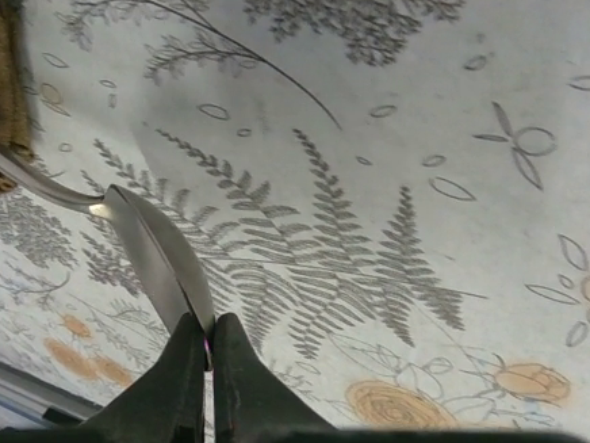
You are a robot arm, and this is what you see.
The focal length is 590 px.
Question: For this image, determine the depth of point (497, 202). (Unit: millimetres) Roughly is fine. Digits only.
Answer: 132

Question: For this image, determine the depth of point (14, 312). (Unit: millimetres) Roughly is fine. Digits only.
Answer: 325

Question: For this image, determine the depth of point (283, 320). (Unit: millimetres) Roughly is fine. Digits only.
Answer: 201

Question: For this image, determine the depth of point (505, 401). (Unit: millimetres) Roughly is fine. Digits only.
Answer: 179

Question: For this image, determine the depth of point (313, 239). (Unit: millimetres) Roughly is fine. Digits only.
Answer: 166

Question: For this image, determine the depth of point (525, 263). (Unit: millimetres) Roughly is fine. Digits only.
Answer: 140

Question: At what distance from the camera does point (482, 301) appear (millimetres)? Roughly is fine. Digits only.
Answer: 154

